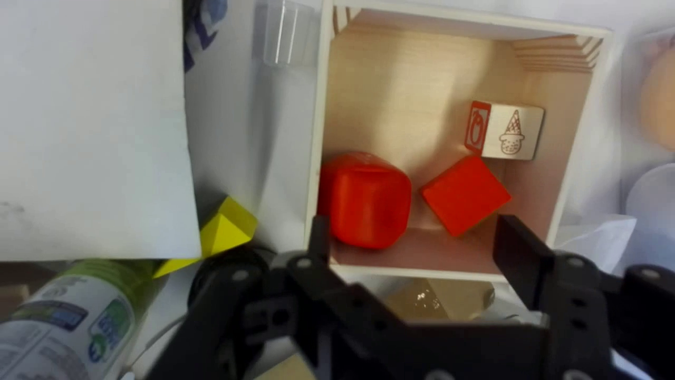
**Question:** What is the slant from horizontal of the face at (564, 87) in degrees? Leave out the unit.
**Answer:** 88

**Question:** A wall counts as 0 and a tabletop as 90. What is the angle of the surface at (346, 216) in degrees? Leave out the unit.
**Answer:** 75

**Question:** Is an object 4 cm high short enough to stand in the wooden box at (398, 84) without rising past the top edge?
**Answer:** Yes.

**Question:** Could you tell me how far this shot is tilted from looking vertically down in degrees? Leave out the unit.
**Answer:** 17

